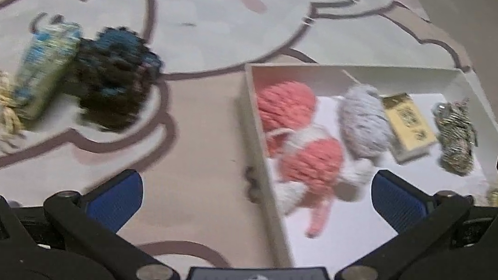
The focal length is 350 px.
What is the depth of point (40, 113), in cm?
27.5
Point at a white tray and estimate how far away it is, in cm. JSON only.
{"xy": [356, 70], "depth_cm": 37.2}
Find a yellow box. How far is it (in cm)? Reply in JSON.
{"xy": [407, 127], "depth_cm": 35.9}
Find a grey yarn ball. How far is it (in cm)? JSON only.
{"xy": [365, 127], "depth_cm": 33.1}
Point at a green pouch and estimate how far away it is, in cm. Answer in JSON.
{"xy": [46, 74], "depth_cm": 23.9}
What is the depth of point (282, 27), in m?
0.448
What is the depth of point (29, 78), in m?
0.231
